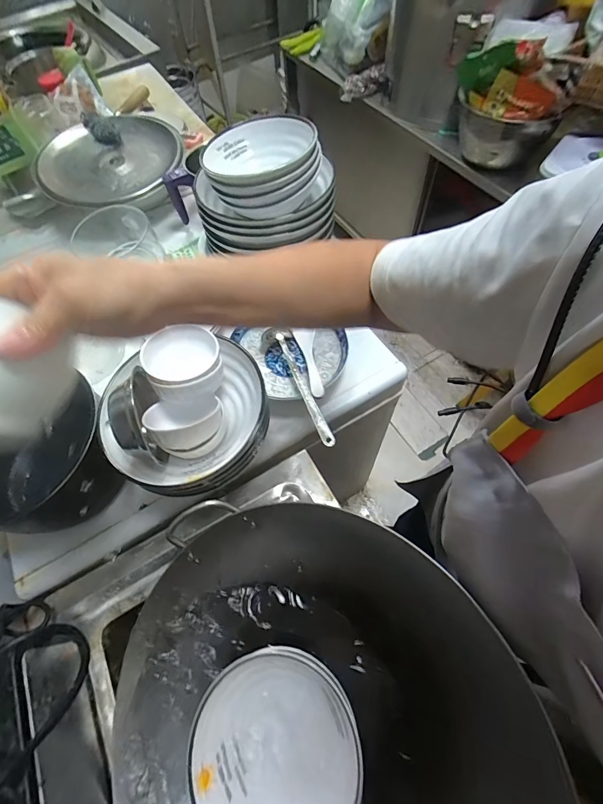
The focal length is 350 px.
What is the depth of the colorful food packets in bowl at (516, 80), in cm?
79.7
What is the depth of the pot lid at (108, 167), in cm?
85.3
